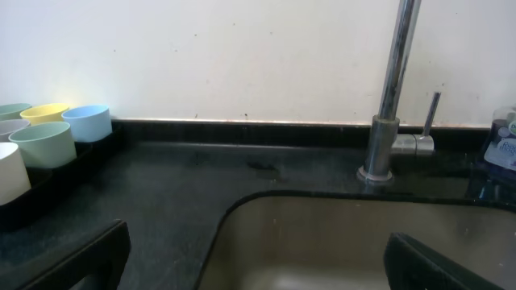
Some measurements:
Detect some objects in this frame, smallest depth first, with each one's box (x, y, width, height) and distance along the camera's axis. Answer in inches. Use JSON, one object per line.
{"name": "kitchen sink", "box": [198, 193, 318, 97], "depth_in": 12.3}
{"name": "black tray", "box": [0, 126, 123, 106], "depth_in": 14.5}
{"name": "metal faucet", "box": [357, 0, 83, 182], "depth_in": 14.9}
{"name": "green cup", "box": [9, 122, 68, 46], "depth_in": 15.3}
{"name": "blue cup", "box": [61, 105, 51, 38], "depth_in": 18.4}
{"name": "yellow cup", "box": [20, 103, 49, 23], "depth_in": 19.8}

